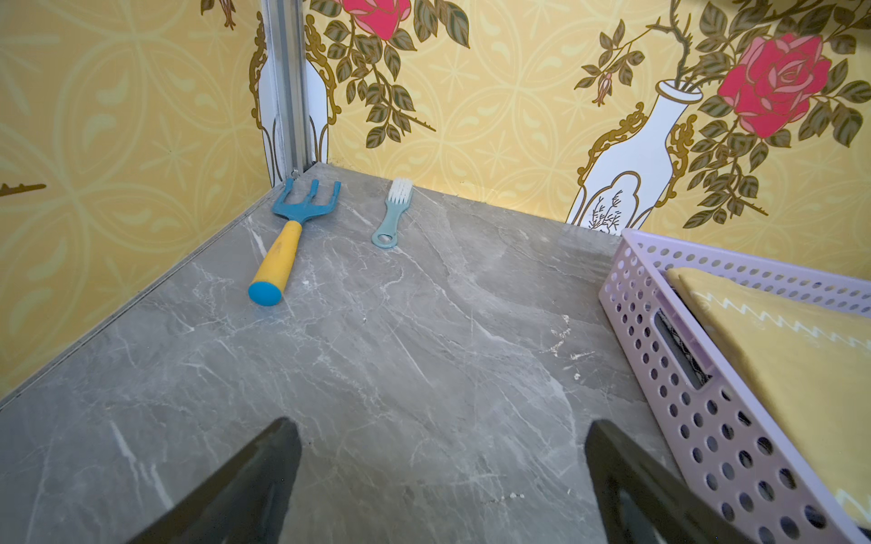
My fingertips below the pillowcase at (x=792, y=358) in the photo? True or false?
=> True.
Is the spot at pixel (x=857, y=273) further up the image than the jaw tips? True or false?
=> True.
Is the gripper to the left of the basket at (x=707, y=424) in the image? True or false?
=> True.
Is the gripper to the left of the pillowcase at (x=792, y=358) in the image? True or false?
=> True.
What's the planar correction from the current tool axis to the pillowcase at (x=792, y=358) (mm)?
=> 279 mm right, 82 mm down.
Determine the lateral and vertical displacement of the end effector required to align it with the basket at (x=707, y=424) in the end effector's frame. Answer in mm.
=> 177 mm right, 91 mm down.
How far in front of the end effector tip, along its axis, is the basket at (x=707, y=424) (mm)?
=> 71 mm.
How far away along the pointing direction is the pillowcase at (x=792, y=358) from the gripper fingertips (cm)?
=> 11.9 cm.
